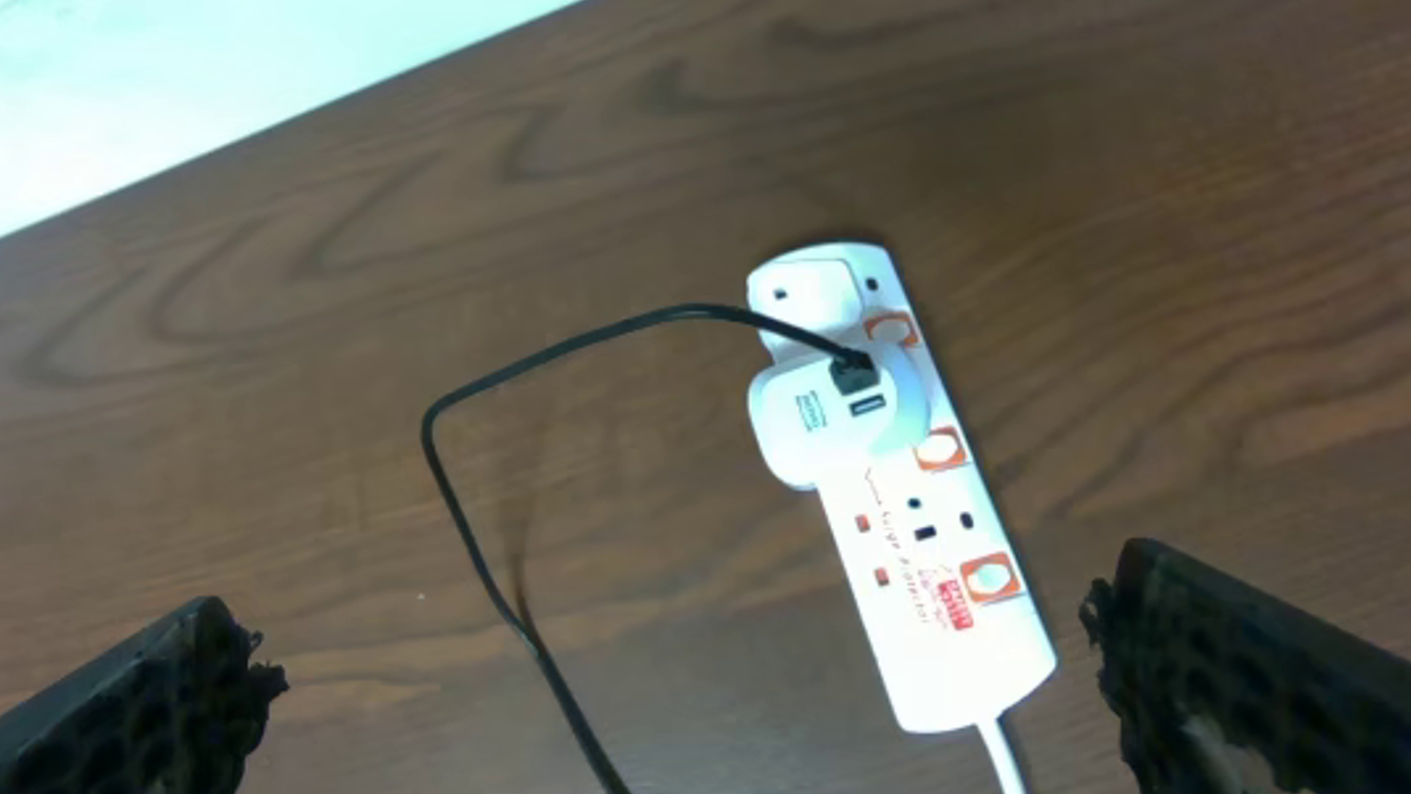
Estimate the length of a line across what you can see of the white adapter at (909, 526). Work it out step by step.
Physical span ≈ 6.5 cm
Endpoints: (840, 555), (986, 495)
Span in pixels = √((986 - 840)² + (555 - 495)²) = 158 px
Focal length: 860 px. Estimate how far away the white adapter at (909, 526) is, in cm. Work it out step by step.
Depth = focal length × physical span / span in pixels = 860 × 6.5 / 158 = 35.4 cm
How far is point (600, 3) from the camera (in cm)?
49.9
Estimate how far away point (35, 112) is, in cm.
47.7
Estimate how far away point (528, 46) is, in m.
0.503
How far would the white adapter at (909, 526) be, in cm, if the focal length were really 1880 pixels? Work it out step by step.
Depth = focal length × physical span / span in pixels = 1880 × 6.5 / 158 = 77.3 cm
